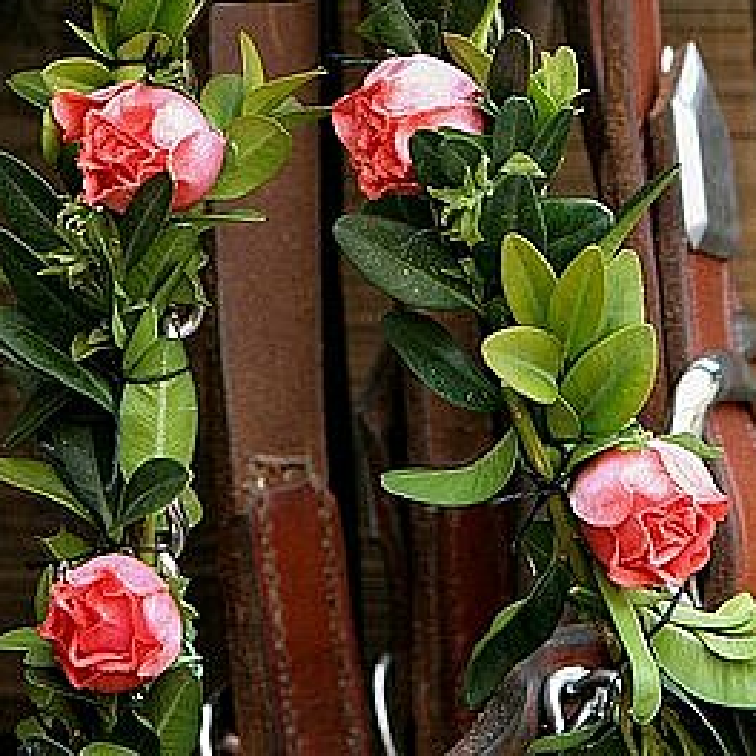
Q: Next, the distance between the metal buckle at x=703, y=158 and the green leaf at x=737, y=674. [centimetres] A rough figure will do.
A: They're about 17 centimetres apart.
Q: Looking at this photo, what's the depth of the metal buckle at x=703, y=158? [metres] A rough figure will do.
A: Close to 0.97 metres.
